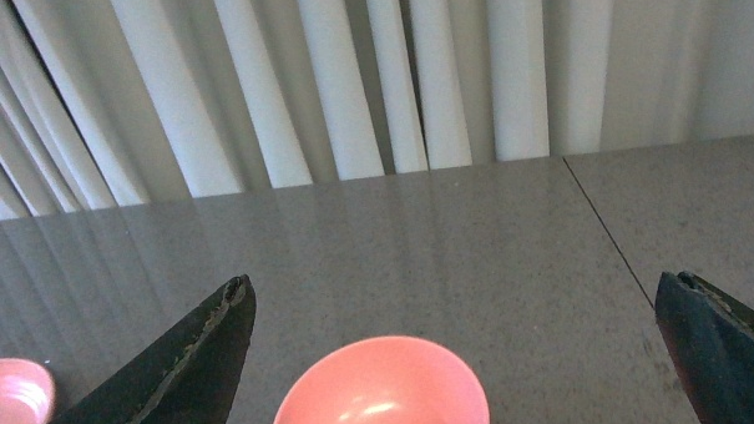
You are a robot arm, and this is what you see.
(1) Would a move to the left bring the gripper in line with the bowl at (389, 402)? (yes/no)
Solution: Yes
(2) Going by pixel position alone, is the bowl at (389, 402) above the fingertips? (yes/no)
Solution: No
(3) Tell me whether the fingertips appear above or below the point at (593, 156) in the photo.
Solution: Below
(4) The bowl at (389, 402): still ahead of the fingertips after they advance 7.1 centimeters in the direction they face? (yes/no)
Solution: Yes
